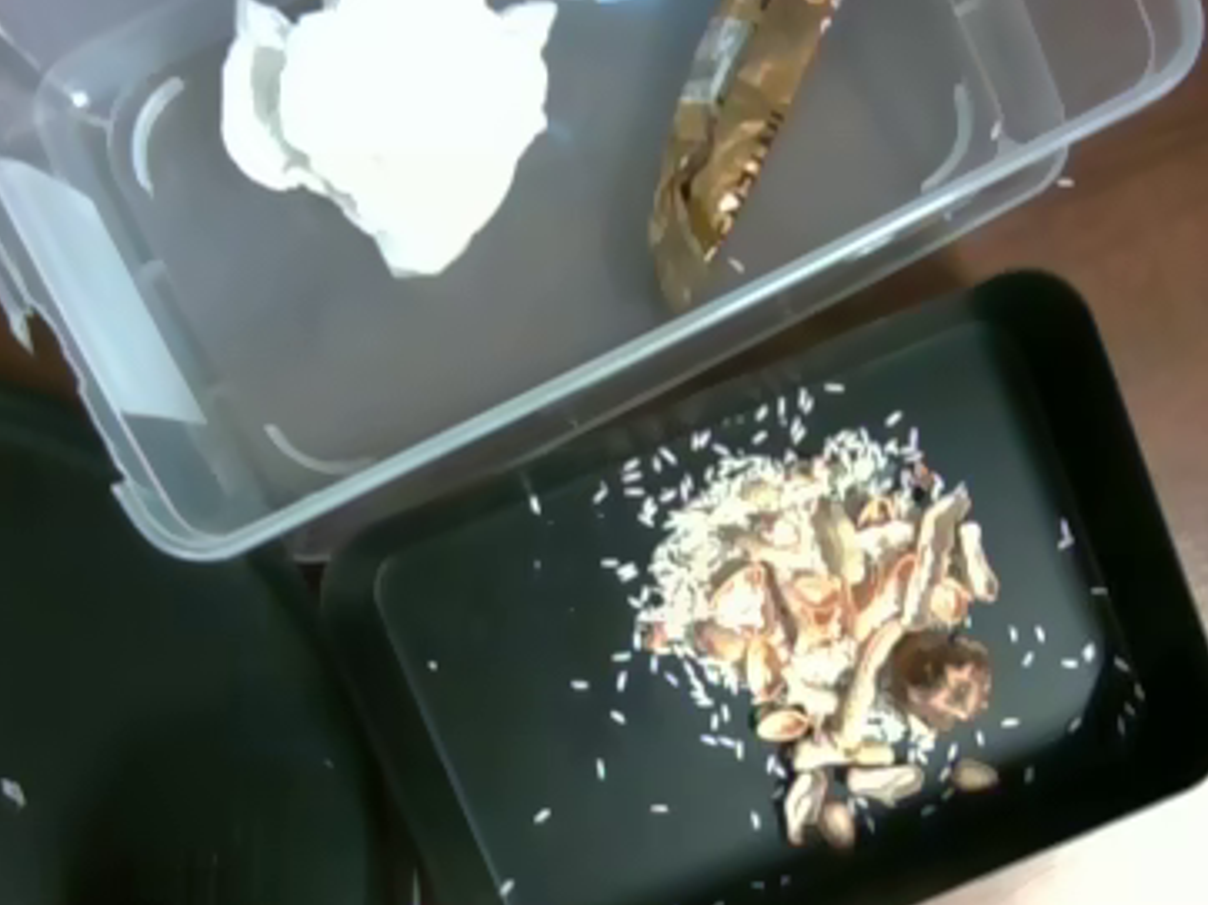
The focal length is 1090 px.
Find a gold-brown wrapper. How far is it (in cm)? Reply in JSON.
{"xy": [732, 135], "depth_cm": 35.5}
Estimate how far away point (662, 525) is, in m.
0.39
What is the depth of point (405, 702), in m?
0.39
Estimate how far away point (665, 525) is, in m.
0.39
